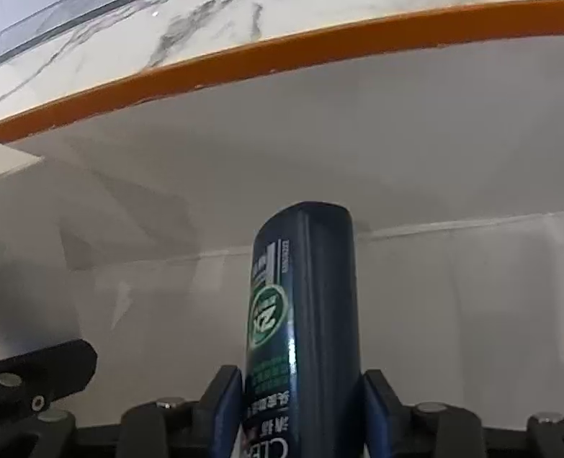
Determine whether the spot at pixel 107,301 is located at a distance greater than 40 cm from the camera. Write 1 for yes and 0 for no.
0
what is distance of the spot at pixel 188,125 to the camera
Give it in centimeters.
19.6 cm
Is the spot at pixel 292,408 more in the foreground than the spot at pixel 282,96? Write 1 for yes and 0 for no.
1
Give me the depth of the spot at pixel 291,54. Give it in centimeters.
16.5 cm
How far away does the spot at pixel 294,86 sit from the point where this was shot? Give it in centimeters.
17.6 cm
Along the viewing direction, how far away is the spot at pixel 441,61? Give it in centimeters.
16.0 cm
